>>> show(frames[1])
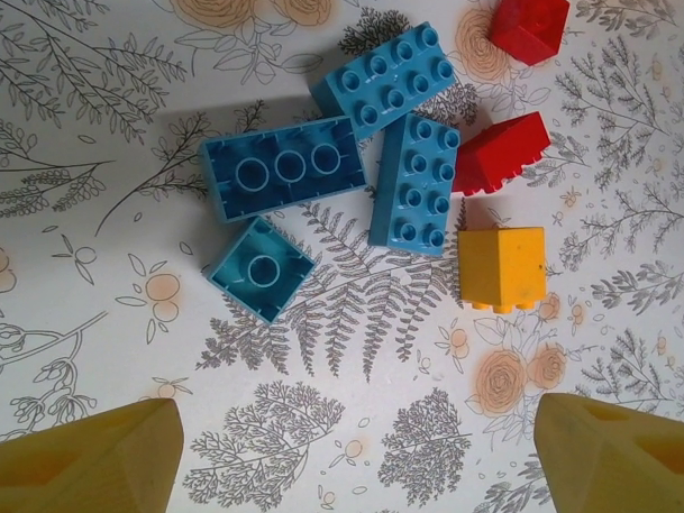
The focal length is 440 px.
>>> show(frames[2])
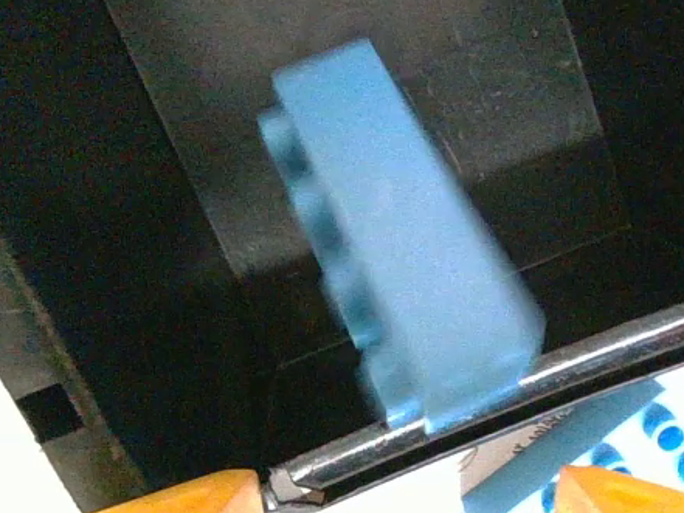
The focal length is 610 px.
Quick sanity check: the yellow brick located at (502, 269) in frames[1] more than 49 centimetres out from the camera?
no
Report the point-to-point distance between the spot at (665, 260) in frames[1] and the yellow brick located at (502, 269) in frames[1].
19.6 centimetres
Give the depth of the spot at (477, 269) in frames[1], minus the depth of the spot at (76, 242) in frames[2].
13.3 centimetres
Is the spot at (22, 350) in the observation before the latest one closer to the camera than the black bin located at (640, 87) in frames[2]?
no
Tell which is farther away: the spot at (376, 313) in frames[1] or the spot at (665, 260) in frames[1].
the spot at (665, 260) in frames[1]
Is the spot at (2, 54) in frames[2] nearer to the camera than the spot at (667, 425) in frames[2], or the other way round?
the spot at (2, 54) in frames[2]
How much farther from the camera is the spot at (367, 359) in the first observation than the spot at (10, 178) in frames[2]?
13.4 centimetres
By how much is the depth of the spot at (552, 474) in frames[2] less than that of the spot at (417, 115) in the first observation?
5.7 centimetres
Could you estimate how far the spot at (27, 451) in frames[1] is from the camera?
7.1 centimetres
